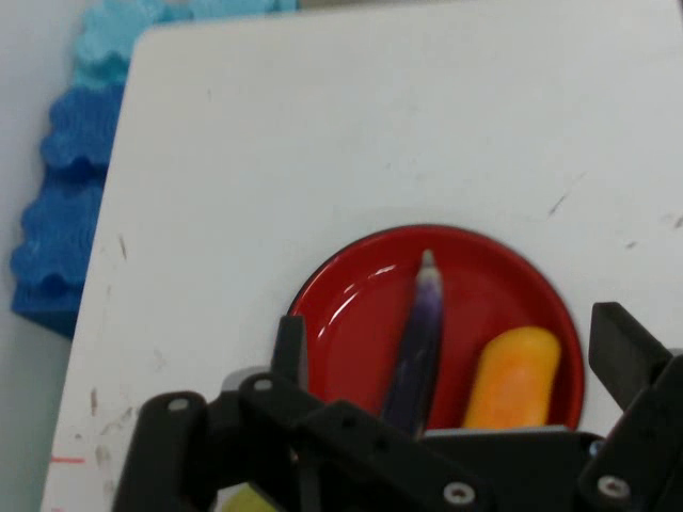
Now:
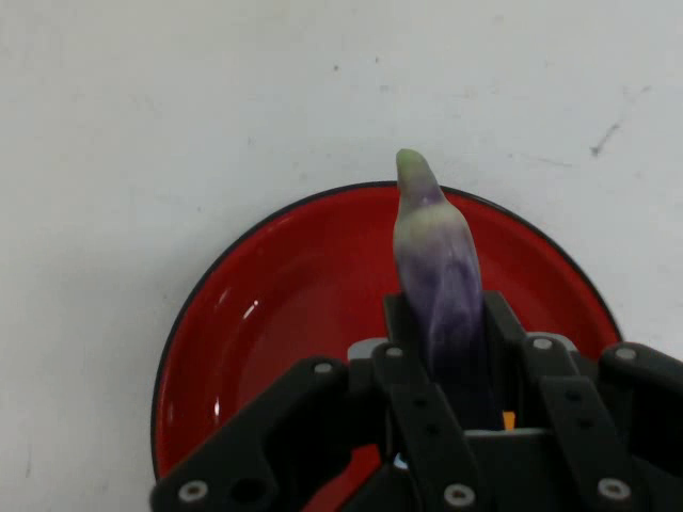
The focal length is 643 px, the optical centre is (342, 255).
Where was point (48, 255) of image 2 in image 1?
[202, 280]
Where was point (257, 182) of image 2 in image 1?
[338, 233]
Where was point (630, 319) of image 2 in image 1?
[577, 312]
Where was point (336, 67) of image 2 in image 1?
[388, 165]
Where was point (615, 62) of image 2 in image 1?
[562, 160]
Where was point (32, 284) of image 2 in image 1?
[191, 298]
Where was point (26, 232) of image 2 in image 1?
[188, 266]
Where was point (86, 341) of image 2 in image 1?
[226, 333]
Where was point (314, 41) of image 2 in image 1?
[374, 149]
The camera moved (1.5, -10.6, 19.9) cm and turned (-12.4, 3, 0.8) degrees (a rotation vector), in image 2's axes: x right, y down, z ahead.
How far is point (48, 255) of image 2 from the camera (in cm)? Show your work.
Match in image 1: (202, 280)
Lens distortion: small
With the camera's turn undone = (202, 280) rotated by (12.4, -3, -0.8) degrees = (163, 141)
Parallax in x = 163 − 48 = 115 px
Pixels from centre = 163 − 342 = -179 px
Depth = (focal length × move right − pixels from centre × move ahead) / parallax = (643 × 1.5 − (-179) × 19.9) / 115 = (964.5 − (-3562.1)) / 115 = 4526.6 / 115 = 39.4 cm
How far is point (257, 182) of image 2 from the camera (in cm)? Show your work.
Match in image 1: (338, 233)
Lens distortion: small
With the camera's turn undone = (338, 233) rotated by (12.4, -3, -0.8) degrees = (302, 90)
Parallax in y = 90 − 182 = -92 px
Pixels from centre = 90 − 255 = -165 px
Depth = (focal length × move down − pixels from centre × move ahead) / parallax = (643 × (-10.6) − (-165) × 19.9) / (-92) = (-6815.8 − (-3283.5)) / (-92) = -3532.3 / (-92) = 38.4 cm
